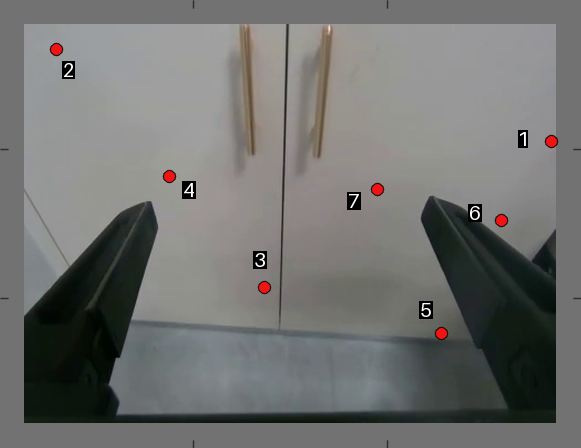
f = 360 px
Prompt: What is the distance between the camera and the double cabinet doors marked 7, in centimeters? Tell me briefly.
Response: 48.5 cm from the camera.

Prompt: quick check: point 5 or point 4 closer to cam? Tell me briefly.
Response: Should be point 4.

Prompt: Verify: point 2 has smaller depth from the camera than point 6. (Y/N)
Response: Y.

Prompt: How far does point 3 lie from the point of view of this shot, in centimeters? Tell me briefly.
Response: Point 3 sits about 62.8 cm away.

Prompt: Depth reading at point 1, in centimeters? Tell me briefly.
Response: It's 44.1 cm away.

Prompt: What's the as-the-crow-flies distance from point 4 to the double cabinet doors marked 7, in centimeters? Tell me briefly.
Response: approx 27.3 cm

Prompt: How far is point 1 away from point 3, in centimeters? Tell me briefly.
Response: Estimated: 44.5 cm.

